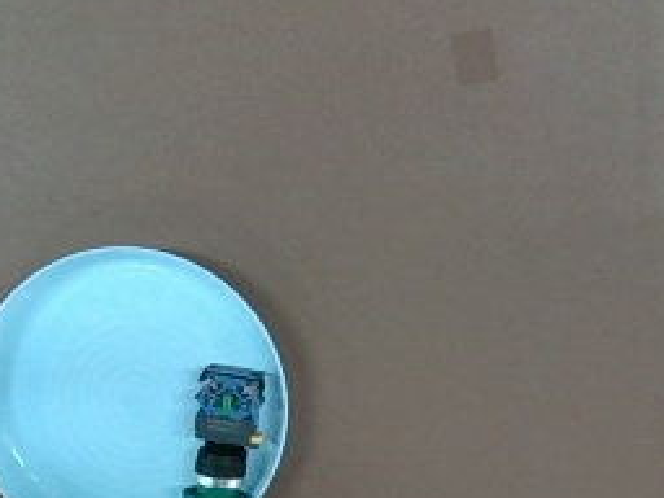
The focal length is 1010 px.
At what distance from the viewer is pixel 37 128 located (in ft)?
1.960

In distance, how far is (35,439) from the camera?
606mm

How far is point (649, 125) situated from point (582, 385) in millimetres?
154

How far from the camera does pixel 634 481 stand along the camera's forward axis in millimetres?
575

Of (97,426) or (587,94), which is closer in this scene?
(587,94)

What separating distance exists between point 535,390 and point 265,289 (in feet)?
0.551

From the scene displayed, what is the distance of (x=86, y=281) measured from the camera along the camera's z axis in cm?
59.5

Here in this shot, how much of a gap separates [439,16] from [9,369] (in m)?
0.322

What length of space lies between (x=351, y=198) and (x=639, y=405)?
20.7 centimetres

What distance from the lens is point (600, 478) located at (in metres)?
0.577

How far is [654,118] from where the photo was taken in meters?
0.560

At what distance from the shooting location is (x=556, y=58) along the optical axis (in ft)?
1.851

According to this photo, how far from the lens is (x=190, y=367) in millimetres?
593

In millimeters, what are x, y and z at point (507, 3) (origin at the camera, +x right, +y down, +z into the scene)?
(99, -137, 565)

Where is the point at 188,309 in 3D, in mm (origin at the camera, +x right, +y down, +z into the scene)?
(-82, 36, 591)

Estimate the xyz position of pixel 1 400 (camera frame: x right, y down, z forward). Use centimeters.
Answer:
(-19.2, 9.0, 60.1)

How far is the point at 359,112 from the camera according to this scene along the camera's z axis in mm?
578

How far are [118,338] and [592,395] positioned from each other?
279 mm

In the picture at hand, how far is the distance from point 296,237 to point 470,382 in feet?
0.432
